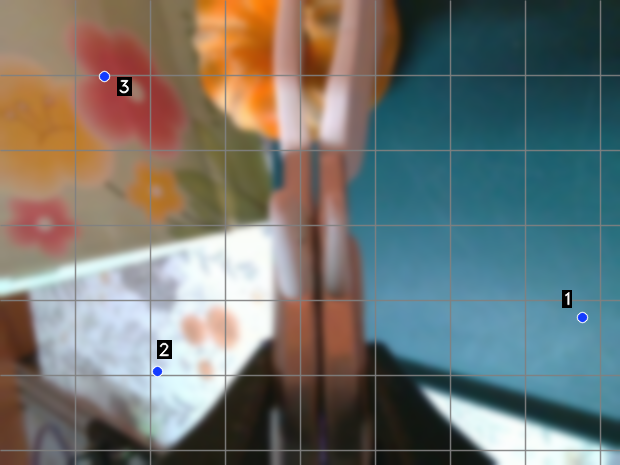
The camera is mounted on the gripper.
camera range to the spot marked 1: 7.0 in
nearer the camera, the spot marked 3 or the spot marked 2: the spot marked 3
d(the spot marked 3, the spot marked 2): 12.0 in
